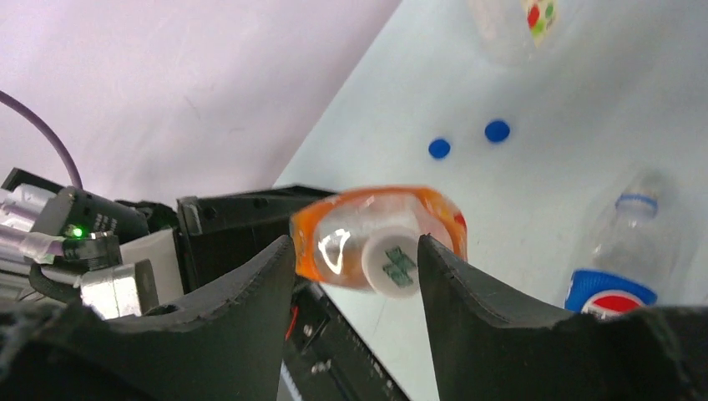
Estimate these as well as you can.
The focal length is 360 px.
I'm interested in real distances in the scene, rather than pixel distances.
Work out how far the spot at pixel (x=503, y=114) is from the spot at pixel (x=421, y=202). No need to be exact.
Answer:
Approximately 14 inches
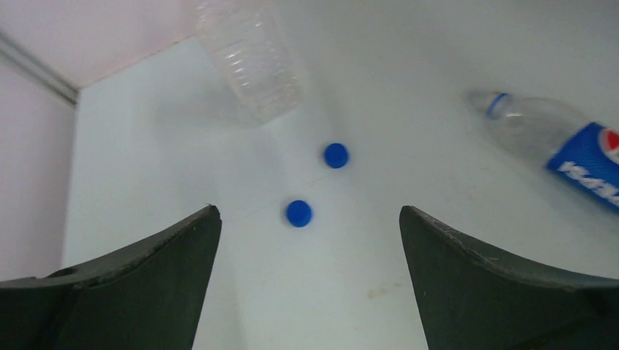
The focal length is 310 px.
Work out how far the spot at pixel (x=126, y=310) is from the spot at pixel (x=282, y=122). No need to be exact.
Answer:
Approximately 15 inches
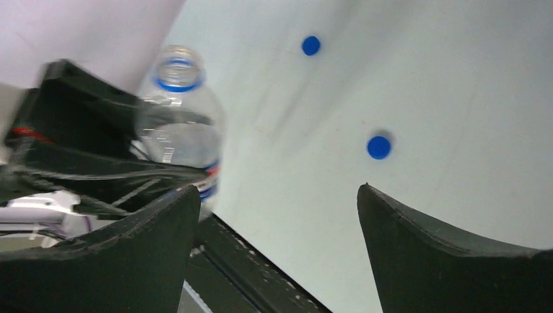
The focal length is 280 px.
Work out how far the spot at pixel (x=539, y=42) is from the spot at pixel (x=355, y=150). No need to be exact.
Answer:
Approximately 9 inches
